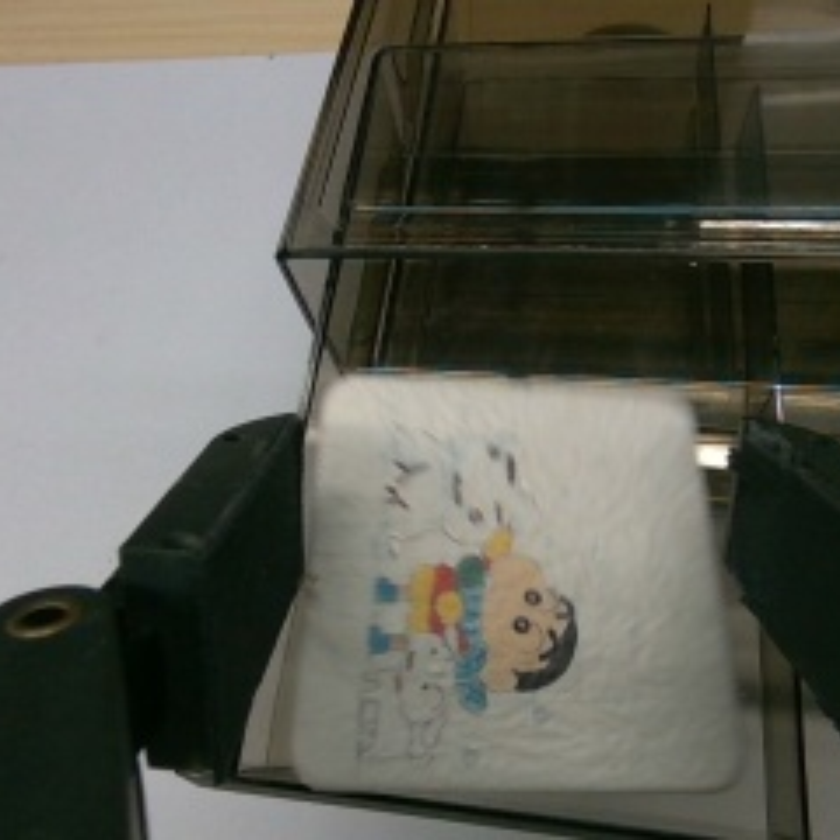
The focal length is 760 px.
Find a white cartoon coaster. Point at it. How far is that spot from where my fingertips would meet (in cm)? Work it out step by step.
Where the fingertips would meet: pixel (510, 463), depth ≈ 11.2 cm
White cartoon coaster: pixel (509, 649), depth ≈ 8.5 cm
Ahead = object depth − fingertip depth = 8.5 − 11.2 = -2.7 cm
Right of the fingertips ≈ -0.2 cm
Down from the fingertips ≈ 1.9 cm
Straight-line distance = √(ahead² + right² + down²) = √((-2.7)² + (-0.2)² + 1.9²) = 3.3 cm
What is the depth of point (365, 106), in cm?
14.4
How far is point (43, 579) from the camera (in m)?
0.216
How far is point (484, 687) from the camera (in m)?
0.084
